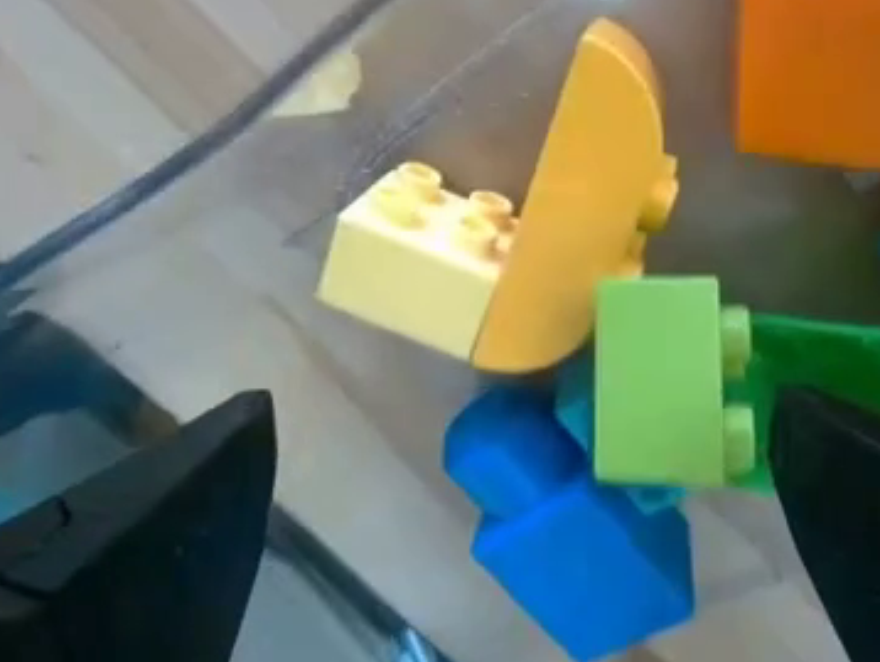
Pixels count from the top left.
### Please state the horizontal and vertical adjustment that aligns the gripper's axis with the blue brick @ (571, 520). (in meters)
right 0.011 meters, down 0.045 meters

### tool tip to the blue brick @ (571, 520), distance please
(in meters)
0.062 meters

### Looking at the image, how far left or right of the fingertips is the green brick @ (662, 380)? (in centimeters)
right 1.9 centimeters

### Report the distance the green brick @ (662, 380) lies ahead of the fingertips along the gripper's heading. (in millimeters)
15 millimeters

